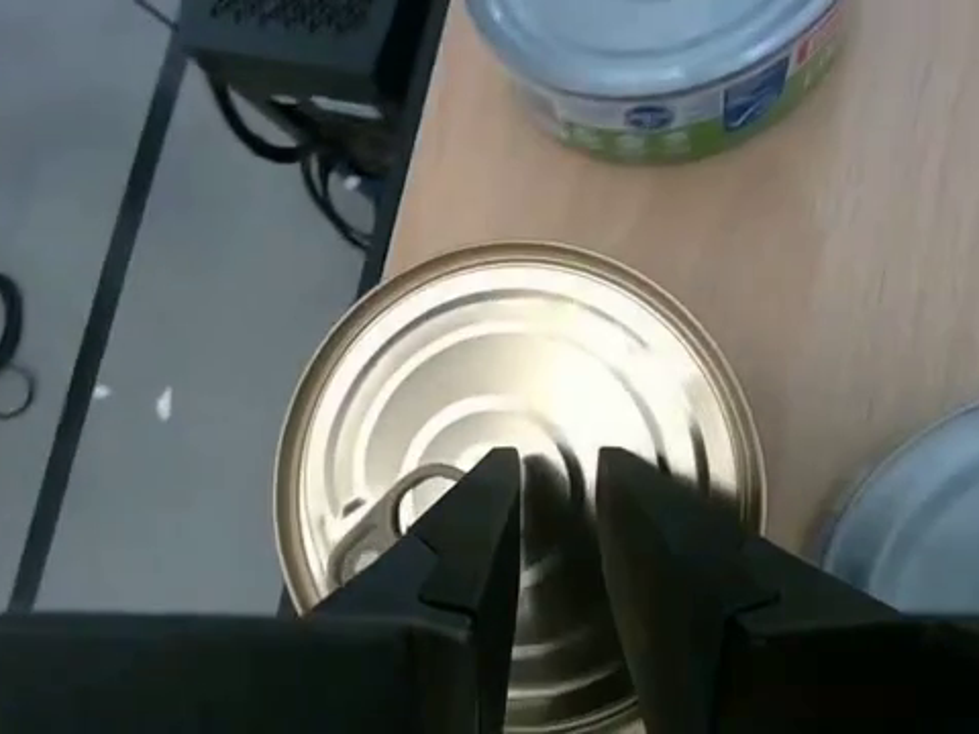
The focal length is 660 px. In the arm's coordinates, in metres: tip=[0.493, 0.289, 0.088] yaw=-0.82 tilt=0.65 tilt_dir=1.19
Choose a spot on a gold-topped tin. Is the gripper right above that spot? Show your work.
Gold-topped tin: pixel (521, 418)
Spot straight below the gripper: (557, 488)
Offset right in the image ≈ -0.005 m
Offset up in the image ≈ 0.012 m
Image right, in the arm's axes = (cos(yaw), sin(yaw)) = (cos(-0.82), sin(-0.82)) = (0.682, -0.731)
Image up, in the arm's axes = (-sin(yaw), cos(yaw)) = (0.731, 0.682)
Move = offset right × image right + offset up × image up = -0.005 × (0.682, -0.731) + 0.012 × (0.731, 0.682) = (0.005, 0.012) m
Target = tip + move = (0.493, 0.289) + (0.005, 0.012) = (0.498, 0.301) m
Length of the move = √(0.005² + 0.012²) = 0.013 m
Lined up (within 0.02 m)? 0.013 < 0.02, so yes
